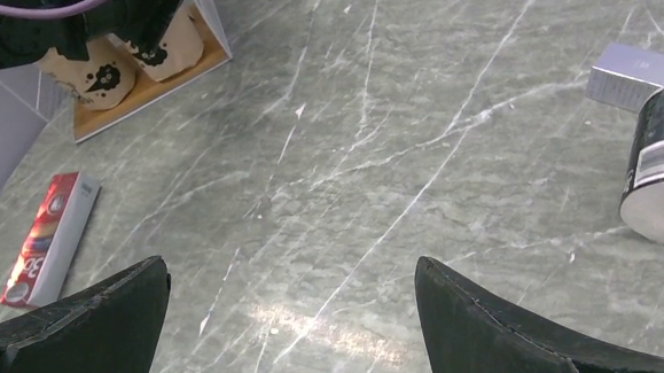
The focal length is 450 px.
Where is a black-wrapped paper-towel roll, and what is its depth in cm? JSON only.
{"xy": [642, 202], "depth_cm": 34.8}
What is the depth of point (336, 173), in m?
0.54
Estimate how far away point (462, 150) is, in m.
0.49
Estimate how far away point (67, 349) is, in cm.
8.8
